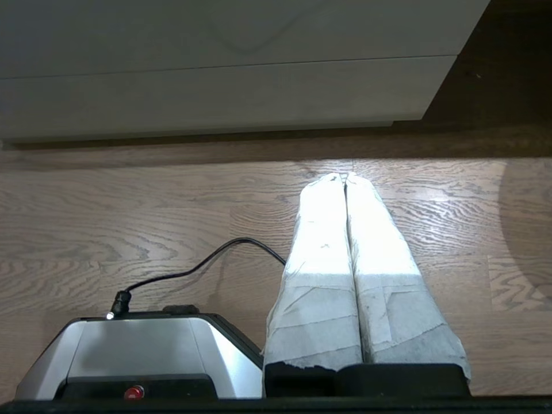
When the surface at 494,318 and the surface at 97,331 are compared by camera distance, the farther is the surface at 494,318.
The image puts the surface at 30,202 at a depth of 1004 millimeters.
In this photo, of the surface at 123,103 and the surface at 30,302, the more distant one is the surface at 30,302.
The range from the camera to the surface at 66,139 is 972 millimeters.
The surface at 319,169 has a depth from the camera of 907 millimeters.
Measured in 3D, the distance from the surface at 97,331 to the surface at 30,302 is 422 millimeters.
